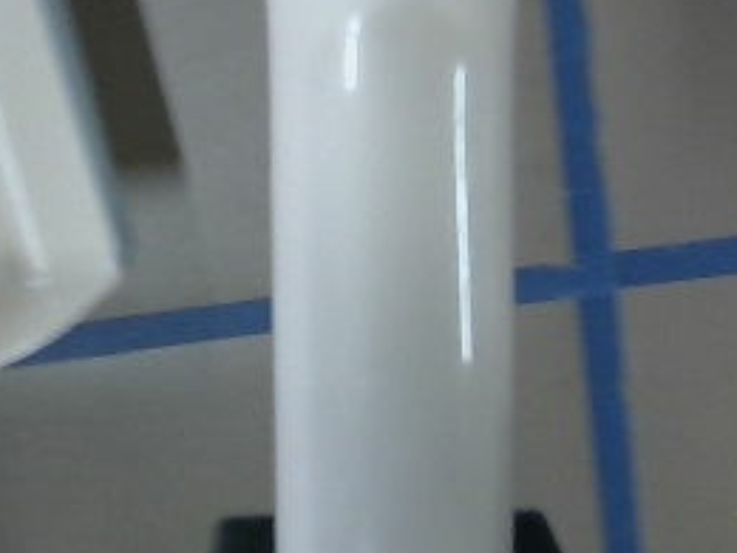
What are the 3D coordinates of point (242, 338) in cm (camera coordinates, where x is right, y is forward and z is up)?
(-3.2, 33.3, -1.5)

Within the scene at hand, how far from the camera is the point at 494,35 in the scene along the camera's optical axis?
0.132 m

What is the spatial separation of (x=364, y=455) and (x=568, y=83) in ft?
0.603

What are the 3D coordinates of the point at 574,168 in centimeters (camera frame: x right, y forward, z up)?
(4.7, 30.8, 2.5)

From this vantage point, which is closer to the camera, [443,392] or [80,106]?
[443,392]

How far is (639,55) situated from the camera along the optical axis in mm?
295

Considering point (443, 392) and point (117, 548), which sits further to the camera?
point (117, 548)

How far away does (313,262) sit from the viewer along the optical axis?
0.130 metres

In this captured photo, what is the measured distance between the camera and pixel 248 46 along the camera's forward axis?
0.298 metres

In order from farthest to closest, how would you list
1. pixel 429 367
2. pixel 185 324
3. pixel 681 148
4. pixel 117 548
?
pixel 117 548 → pixel 185 324 → pixel 681 148 → pixel 429 367

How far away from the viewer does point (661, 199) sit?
0.311m

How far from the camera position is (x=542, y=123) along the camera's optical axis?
11.94 inches

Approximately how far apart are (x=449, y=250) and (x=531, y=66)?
17.6 cm

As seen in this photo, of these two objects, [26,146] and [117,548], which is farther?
[117,548]

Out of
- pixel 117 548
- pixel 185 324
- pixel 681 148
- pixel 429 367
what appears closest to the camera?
pixel 429 367

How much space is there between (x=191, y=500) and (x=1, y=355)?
73 mm

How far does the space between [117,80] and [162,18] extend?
1.9cm

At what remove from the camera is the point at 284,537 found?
0.453 feet

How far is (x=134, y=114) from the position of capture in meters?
0.307

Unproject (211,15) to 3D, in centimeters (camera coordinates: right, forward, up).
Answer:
(-3.6, 29.5, 5.9)

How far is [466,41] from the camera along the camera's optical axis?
12.8cm

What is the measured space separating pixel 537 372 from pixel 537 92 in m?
0.073

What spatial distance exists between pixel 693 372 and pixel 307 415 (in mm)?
215
